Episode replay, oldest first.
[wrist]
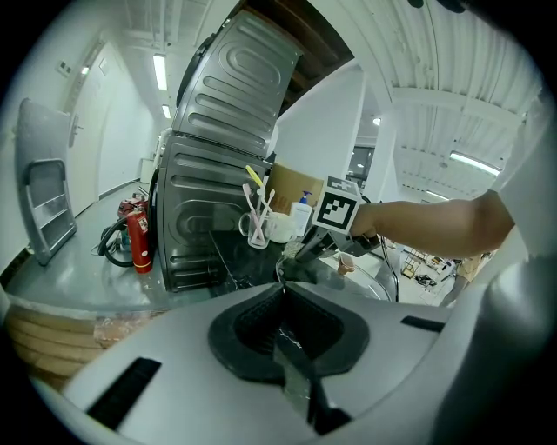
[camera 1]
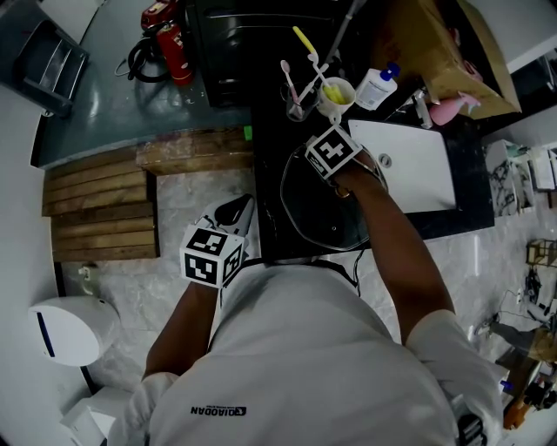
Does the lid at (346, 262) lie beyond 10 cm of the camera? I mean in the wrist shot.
Yes
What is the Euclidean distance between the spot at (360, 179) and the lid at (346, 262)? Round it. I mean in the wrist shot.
618 cm
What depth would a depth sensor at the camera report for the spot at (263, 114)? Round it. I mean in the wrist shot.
58 cm
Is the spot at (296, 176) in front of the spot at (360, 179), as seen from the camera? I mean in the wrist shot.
Yes
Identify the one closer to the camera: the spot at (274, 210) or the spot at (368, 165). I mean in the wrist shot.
The spot at (274, 210)
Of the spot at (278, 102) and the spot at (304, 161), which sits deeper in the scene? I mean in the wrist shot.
The spot at (304, 161)
